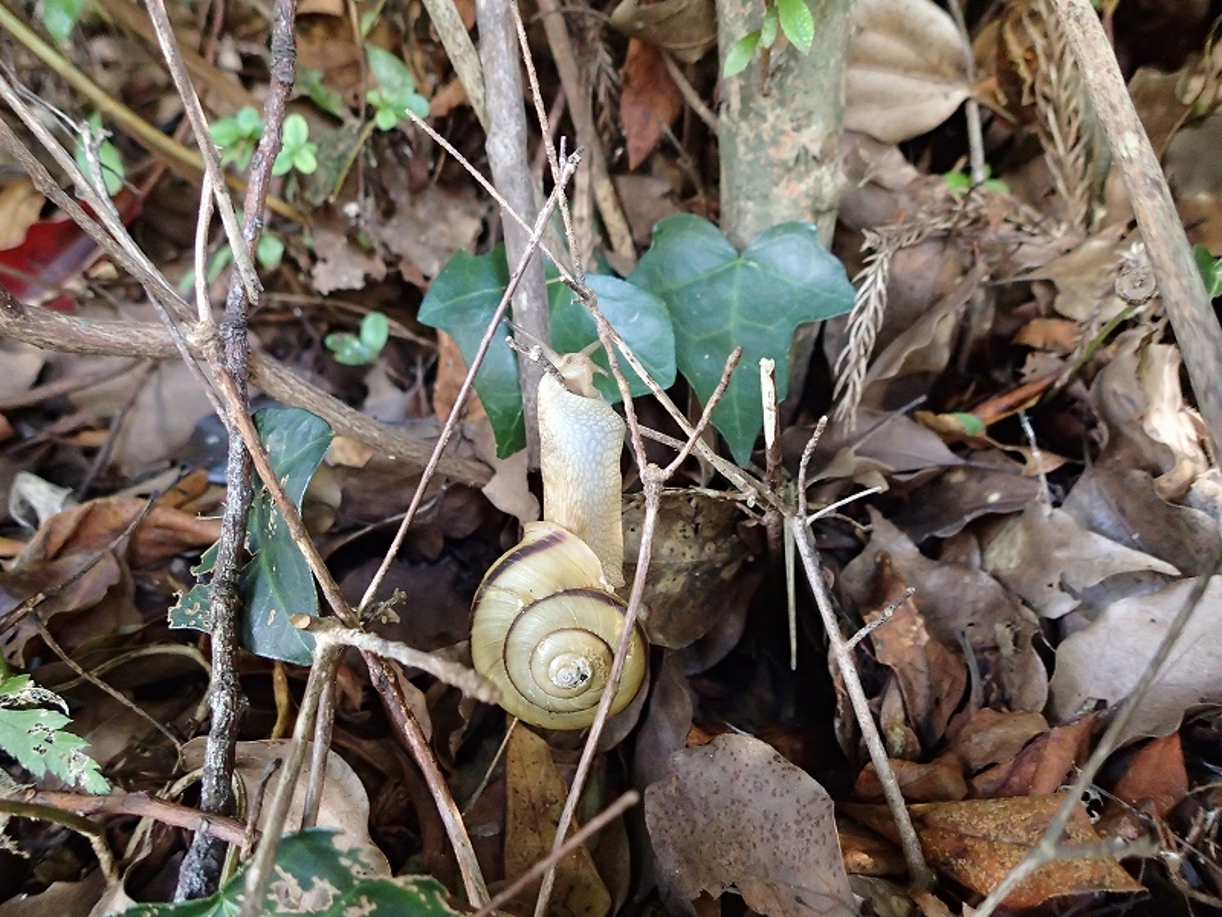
How much distance separates the camera from the bare twig at (141, 810)? Give it in metres. Digits only.
0.148
is the camera less than 0.1 meters away from the fallen leaf at (332, 803)
no
What is the depth value of the green ivy leaf at (271, 546)? Give it in metres. Digits only.
0.162
nearer the camera? the spot at pixel (935, 138) or the snail shell at (552, 630)
snail shell at (552, 630)
The dry brown leaf at (1001, 845) is how far from the camera? Give it in metres. Digits only.
0.151
distance camera the thin branch at (469, 382)
Give it in metres. Digits only.
0.155
Is the spot at pixel (735, 185) more distant from the camera than 0.27 meters?
no
